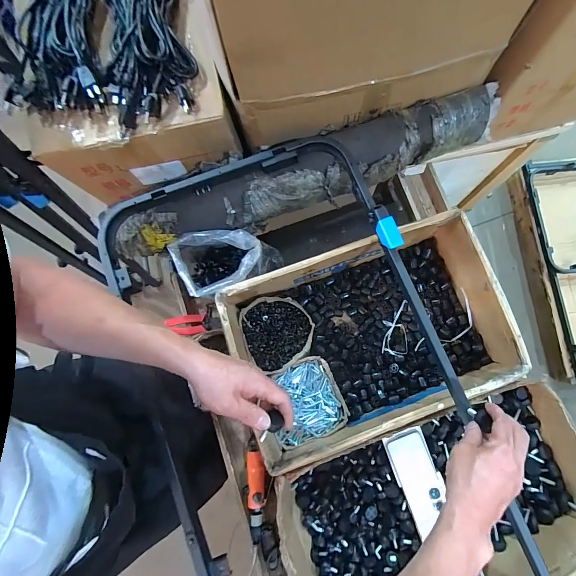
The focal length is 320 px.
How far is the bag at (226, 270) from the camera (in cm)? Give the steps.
Edge pixels: (185, 289), (276, 250)
True size ≈ 21.5 cm
Size in pixels = √((276 − 185)² + (289 − 250)²) = 99 px
Distance from the camera = focal length × true size / size in pixels = 320 × 21.5 / 99 = 69.5 cm
